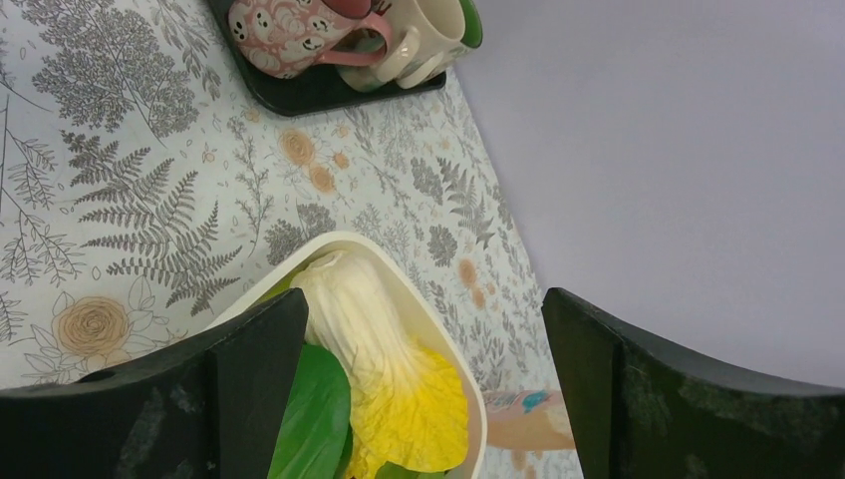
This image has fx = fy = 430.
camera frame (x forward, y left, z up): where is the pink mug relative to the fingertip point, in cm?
(22.7, 12.2, 20.6)
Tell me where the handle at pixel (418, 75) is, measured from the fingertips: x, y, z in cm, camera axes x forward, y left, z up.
(36.3, 0.9, 21.9)
